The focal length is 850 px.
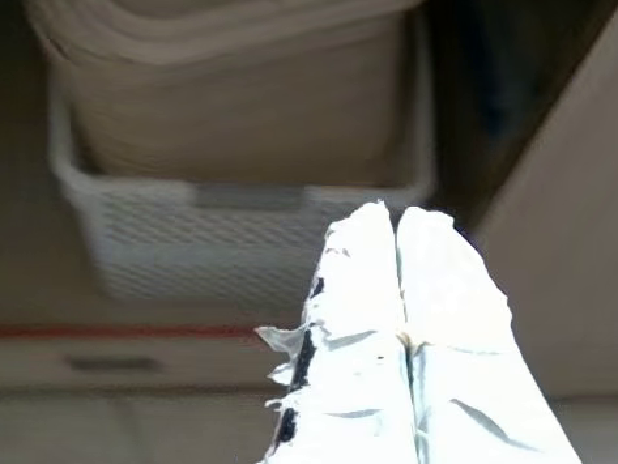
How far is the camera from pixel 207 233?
62.5cm

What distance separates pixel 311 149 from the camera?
616 millimetres

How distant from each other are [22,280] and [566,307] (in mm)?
453

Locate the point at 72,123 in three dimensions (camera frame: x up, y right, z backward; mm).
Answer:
(73, -161, -582)

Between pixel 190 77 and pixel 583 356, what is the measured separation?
0.414 metres

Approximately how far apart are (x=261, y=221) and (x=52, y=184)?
0.268m

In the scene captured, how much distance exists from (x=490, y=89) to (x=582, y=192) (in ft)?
0.662

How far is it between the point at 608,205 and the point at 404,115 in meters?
0.215

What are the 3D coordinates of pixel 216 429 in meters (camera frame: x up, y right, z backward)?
(-0.183, -0.086, -0.770)

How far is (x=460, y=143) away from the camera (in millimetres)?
710

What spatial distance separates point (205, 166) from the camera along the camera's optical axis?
598 mm

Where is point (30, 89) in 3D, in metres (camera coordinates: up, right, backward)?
(0.138, -0.272, -0.837)

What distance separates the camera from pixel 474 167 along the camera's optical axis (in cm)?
68.8

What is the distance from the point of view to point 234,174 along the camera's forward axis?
0.613 m

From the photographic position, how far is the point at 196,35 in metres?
0.483

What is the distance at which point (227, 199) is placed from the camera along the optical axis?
1.903ft

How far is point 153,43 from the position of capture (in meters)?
0.477
